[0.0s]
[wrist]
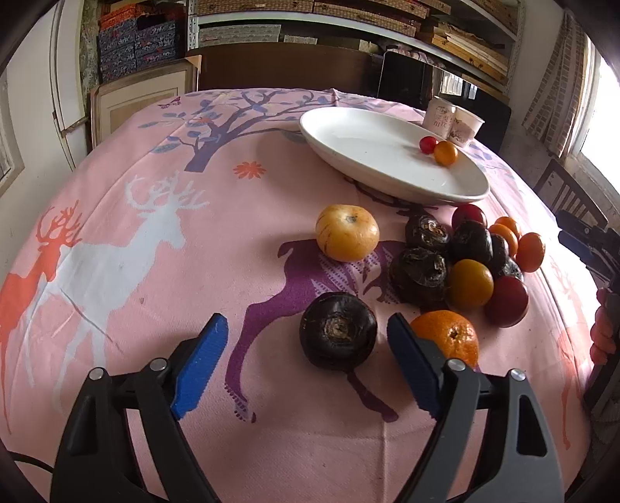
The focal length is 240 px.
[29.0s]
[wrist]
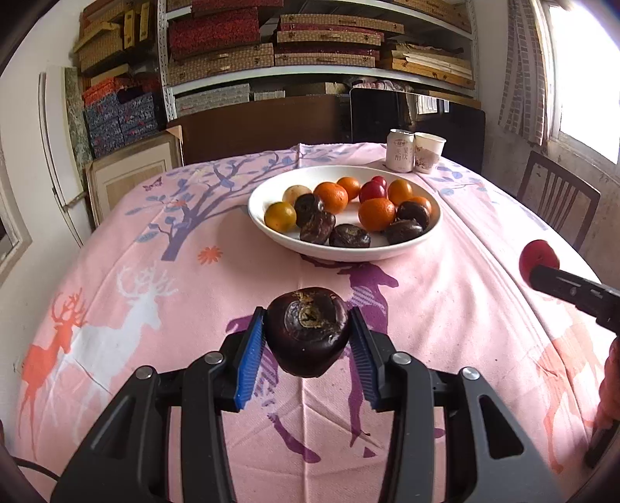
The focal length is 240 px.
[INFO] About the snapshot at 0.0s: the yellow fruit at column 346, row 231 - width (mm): 43
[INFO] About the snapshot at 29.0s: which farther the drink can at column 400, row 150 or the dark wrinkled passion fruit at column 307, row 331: drink can
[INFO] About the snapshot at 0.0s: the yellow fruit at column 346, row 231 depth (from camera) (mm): 145
